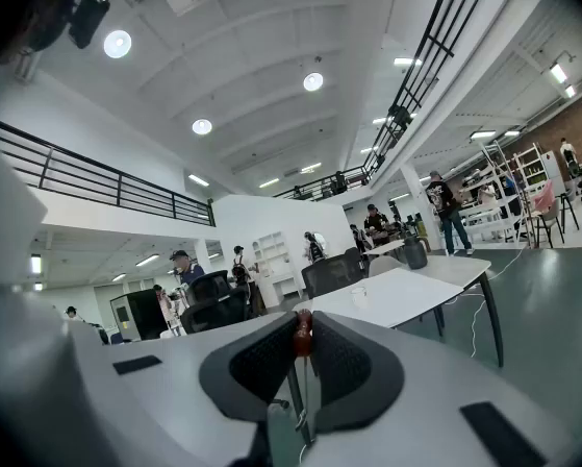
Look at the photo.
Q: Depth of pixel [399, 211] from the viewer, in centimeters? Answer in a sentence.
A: Relative to the camera, pixel [399, 211] sits at a depth of 488.8 centimeters.
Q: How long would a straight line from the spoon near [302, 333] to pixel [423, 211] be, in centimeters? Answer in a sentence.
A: The real-world distance between the spoon near [302, 333] and pixel [423, 211] is approximately 417.7 centimeters.
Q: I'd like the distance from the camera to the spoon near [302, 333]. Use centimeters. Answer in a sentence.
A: The spoon near [302, 333] has a depth from the camera of 9.2 centimeters.
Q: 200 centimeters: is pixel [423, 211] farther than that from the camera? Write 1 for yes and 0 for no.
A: 1
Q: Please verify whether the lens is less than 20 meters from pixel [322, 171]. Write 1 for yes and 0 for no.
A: 1
